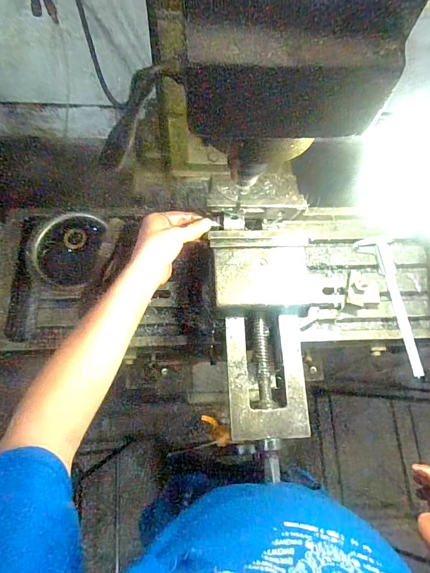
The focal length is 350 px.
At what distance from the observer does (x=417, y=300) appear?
0.58 metres

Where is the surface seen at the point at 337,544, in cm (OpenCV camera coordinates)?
(10.1, 21.3, 29.3)

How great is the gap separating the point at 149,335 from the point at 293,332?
0.699 feet

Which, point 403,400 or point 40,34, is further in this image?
point 40,34

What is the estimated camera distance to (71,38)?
1.18 m

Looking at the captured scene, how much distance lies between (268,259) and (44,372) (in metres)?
0.34

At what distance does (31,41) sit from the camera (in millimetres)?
1321

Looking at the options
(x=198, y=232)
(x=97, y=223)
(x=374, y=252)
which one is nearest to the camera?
(x=198, y=232)

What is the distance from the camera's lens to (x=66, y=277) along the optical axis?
1.675ft

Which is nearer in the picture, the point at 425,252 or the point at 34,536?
the point at 34,536

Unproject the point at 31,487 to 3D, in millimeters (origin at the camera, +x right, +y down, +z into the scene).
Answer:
(-139, 152, 269)

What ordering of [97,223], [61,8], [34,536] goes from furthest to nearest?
[61,8], [97,223], [34,536]

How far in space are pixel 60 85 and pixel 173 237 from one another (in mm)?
1450

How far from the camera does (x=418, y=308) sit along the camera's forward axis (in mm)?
573

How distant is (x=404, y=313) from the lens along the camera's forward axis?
553mm

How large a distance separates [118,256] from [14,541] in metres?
0.36

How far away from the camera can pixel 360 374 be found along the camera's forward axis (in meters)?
0.73

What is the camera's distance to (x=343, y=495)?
663 millimetres

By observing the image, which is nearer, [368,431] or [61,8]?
[368,431]

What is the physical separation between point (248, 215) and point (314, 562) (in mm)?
379

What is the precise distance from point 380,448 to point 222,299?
50.4 cm

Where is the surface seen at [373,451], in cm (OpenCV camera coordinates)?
(30.8, 32.1, 69.1)

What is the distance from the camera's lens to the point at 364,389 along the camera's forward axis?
724 millimetres
